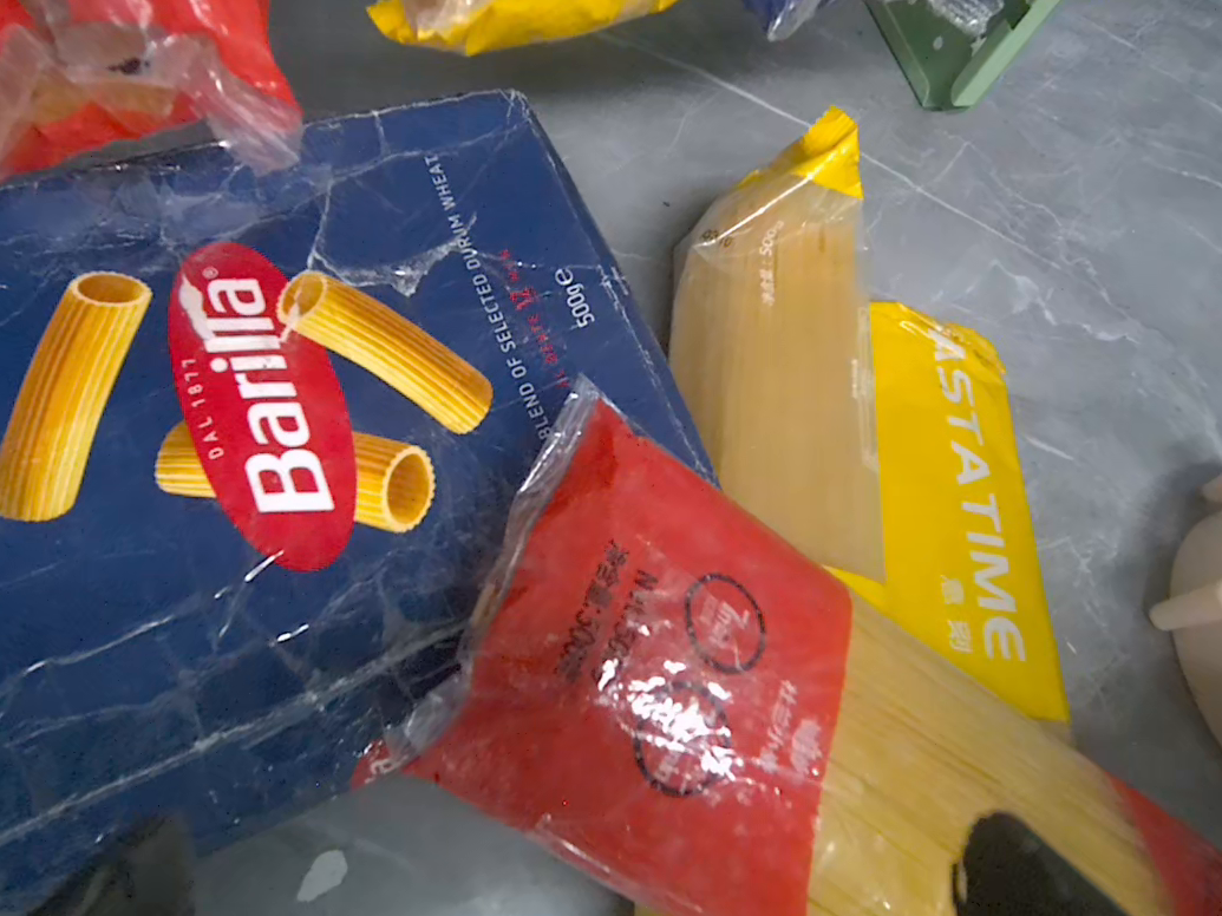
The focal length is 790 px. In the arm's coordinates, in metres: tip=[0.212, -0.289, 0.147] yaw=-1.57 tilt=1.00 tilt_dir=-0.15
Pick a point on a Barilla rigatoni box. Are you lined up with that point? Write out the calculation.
Barilla rigatoni box: at (134, 491)
Spot straight below the gripper: (457, 884)
Offset right in the image ≈ -0.083 m
Offset up in the image ≈ 0.071 m
Image right, in the arm's axes = (cos(yaw), sin(yaw)) = (cos(-1.57), sin(-1.57)) = (0.001, -1.000)
Image up, in the arm's axes = (-sin(yaw), cos(yaw)) = (1.000, 0.001)
Move = offset right × image right + offset up × image up = -0.083 × (0.001, -1.000) + 0.071 × (1.000, 0.001) = (0.071, 0.083) m
Target = tip + move = (0.212, -0.289) + (0.071, 0.083) = (0.283, -0.206) m
Length of the move = √(0.071² + 0.083²) = 0.109 m
Lined up (within 0.02 m)? 0.109 ≥ 0.02, so no
